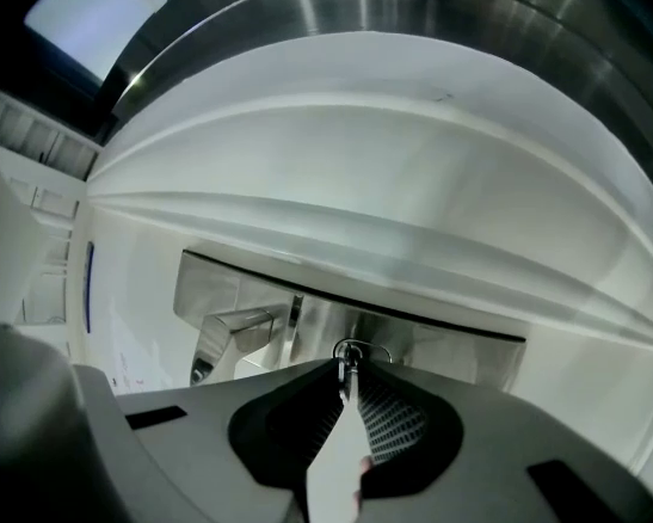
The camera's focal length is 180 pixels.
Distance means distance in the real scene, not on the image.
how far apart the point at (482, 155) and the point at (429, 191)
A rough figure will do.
Close to 4cm.

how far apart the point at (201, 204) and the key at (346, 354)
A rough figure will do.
Close to 16cm.

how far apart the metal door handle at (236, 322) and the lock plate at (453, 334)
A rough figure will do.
Close to 14cm.

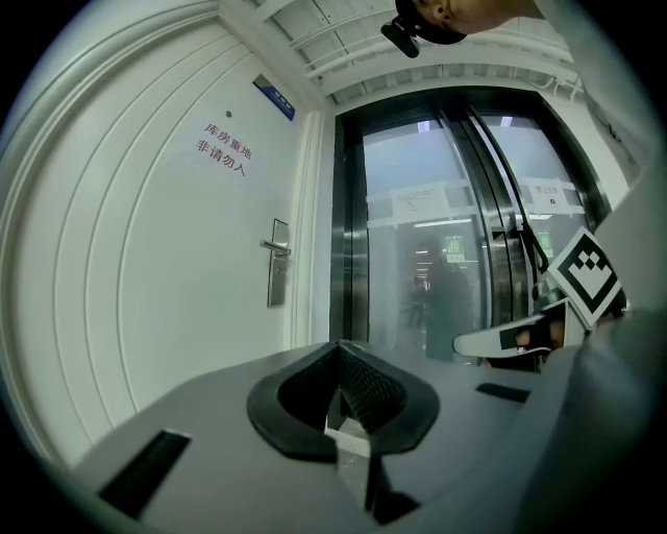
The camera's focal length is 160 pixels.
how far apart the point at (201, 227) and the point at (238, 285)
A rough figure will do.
Close to 20cm.

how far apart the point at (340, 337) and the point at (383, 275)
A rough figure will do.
Close to 41cm.

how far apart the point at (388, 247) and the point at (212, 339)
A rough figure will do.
Close to 89cm.

